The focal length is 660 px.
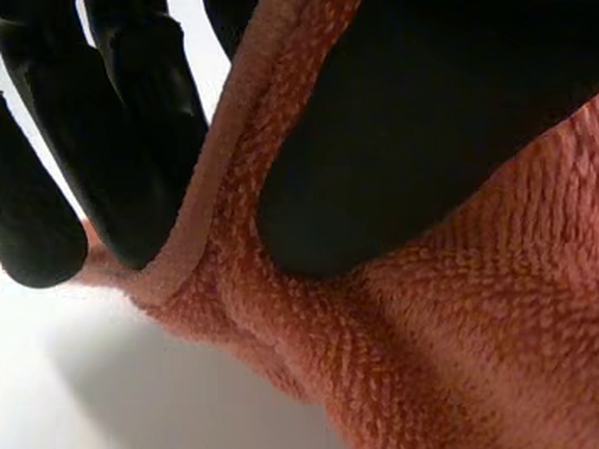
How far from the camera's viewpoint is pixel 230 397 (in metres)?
0.23

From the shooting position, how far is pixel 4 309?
0.32m

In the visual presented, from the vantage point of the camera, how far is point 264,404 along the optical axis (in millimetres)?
225

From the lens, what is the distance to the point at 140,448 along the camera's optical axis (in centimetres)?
22.8

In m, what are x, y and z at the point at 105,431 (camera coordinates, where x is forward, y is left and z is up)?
(0.239, 0.073, -0.078)

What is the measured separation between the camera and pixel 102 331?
28.0 cm

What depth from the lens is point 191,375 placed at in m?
0.24

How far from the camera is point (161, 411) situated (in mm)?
237

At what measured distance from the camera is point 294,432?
0.21 meters

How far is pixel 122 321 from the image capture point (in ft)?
0.92

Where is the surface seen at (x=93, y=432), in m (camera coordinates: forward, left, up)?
(0.240, 0.078, -0.079)
